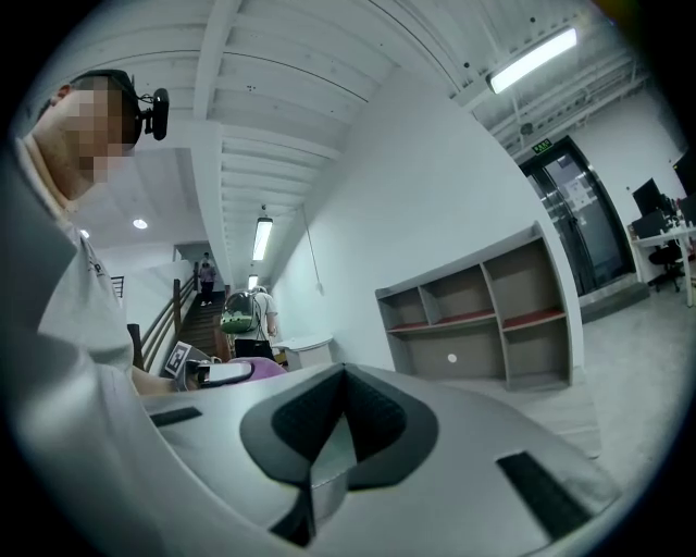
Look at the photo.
- How far would I have to move to get from the point at (448, 288) to the point at (290, 181) in a straight line?
(A) 0.94 m (B) 0.46 m (C) 1.94 m (D) 0.22 m
- C
- Say whether the point at (377, 316) is located less than 0.89 m from the camera that shot this.
(A) Yes (B) No
- B
- Figure out whether the point at (471, 277) or the point at (290, 181) is nearer the camera.
(A) the point at (471, 277) (B) the point at (290, 181)
- A
